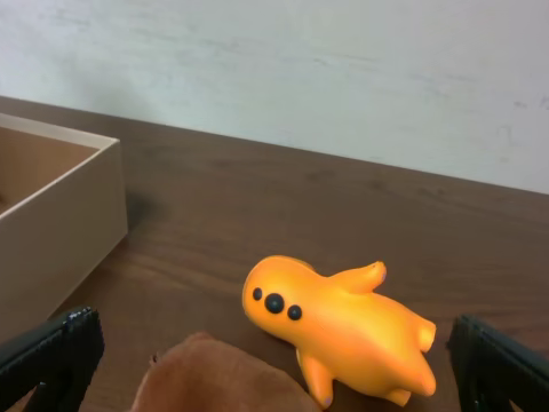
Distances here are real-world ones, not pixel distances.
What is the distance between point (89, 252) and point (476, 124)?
0.550 metres

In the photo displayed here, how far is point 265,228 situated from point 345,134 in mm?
256

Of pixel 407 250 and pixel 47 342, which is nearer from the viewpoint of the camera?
pixel 47 342

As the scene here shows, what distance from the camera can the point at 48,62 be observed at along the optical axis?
0.597m

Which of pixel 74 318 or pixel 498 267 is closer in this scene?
pixel 74 318

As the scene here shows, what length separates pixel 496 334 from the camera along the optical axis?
0.261 ft

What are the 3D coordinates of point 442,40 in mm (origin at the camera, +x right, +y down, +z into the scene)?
(230, -227, 507)

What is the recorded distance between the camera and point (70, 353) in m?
0.084

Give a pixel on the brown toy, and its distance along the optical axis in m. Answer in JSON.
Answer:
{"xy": [224, 375], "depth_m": 0.192}

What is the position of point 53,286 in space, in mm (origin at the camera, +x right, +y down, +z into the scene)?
(-169, 62, 281)

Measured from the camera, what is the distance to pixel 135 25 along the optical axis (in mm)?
549

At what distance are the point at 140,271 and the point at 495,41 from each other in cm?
53.4

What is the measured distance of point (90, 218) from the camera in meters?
0.307

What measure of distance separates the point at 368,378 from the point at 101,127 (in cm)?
54.2

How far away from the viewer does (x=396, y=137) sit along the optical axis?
588 mm

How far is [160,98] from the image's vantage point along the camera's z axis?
1.987 ft

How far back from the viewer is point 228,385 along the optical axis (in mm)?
189
